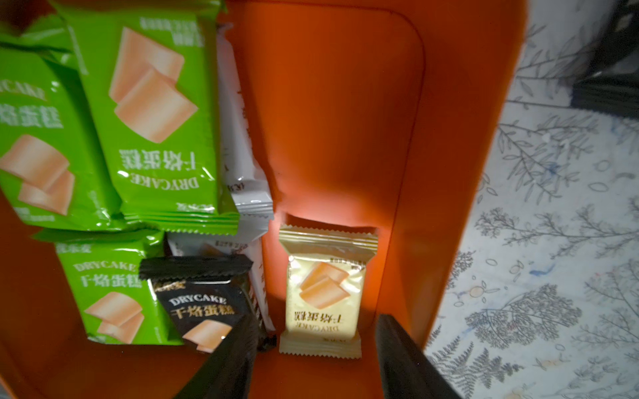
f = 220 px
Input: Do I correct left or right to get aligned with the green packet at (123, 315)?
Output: left
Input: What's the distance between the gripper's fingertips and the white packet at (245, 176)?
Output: 7.1 centimetres
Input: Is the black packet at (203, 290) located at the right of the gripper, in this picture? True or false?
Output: false
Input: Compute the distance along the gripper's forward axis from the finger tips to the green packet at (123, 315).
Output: 1.7 centimetres
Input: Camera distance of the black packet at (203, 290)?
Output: 10.5 centimetres
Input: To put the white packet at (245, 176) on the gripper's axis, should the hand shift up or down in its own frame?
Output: up
